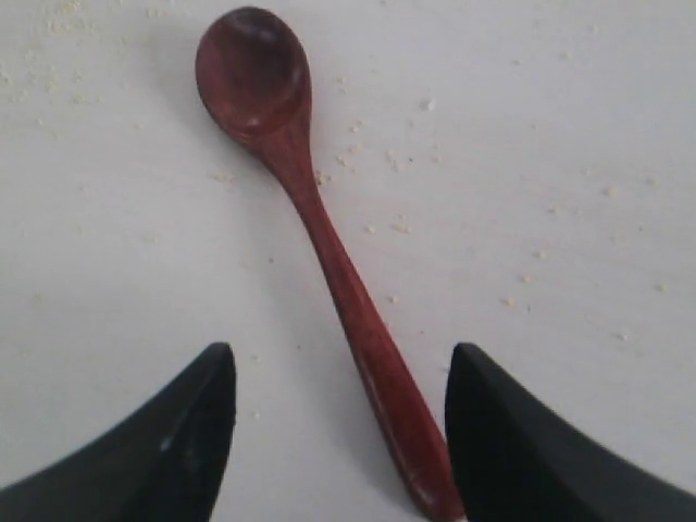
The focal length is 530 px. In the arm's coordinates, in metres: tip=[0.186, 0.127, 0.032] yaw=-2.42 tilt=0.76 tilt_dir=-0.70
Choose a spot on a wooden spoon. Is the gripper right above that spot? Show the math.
Wooden spoon: at (252, 67)
Where the gripper would land: (360, 401)
Offset right in the image ≈ -0.039 m
Offset up in the image ≈ 0.116 m
Image right, in the arm's axes = (cos(yaw), sin(yaw)) = (cos(-2.42), sin(-2.42)) = (-0.751, -0.661)
Image up, in the arm's axes = (-sin(yaw), cos(yaw)) = (0.661, -0.751)
Move = offset right × image right + offset up × image up = -0.039 × (-0.751, -0.661) + 0.116 × (0.661, -0.751) = (0.106, -0.061) m
Target = tip + move = (0.186, 0.127) + (0.106, -0.061) = (0.292, 0.066) m
Distance to move = √(0.106² + (-0.061)²) = 0.122 m
Lined up (within 0.02 m)? 0.122 ≥ 0.02, so no
